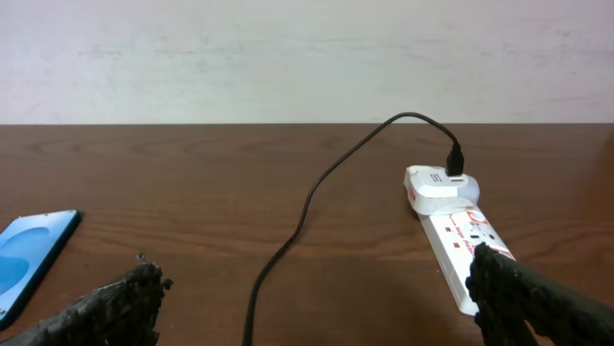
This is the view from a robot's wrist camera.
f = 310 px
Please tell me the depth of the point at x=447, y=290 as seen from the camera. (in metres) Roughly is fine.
0.28 metres

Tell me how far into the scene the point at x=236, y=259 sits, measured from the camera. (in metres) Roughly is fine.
0.32 metres

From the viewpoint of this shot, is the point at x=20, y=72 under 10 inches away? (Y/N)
N

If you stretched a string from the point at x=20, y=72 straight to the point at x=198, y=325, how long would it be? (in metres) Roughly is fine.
0.65 metres

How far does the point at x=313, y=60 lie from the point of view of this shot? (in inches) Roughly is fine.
22 inches

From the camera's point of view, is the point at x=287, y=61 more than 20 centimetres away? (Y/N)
Y

